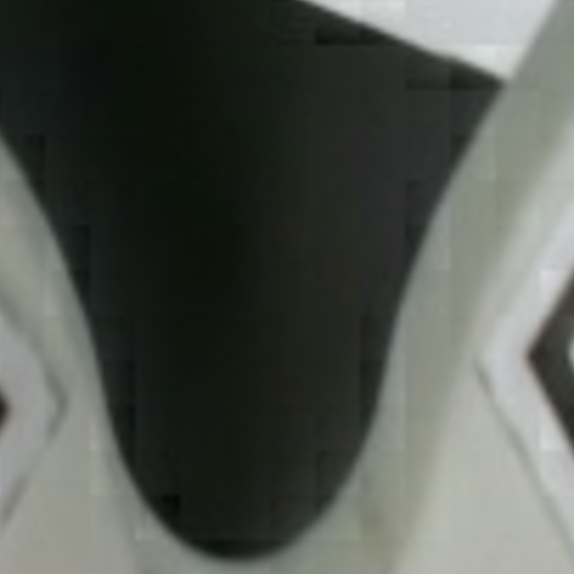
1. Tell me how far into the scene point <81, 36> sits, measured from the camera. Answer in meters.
0.121 meters
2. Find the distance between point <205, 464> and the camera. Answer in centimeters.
13.1 centimeters
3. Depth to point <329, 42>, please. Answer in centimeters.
12.9 centimeters
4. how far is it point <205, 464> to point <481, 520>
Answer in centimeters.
6.9 centimeters
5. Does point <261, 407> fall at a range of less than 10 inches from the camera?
yep
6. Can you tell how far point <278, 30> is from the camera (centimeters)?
12.8 centimeters
